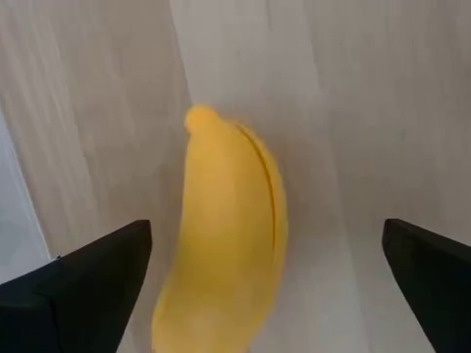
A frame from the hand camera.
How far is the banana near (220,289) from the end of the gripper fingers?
The banana near (220,289) is 25 mm away.
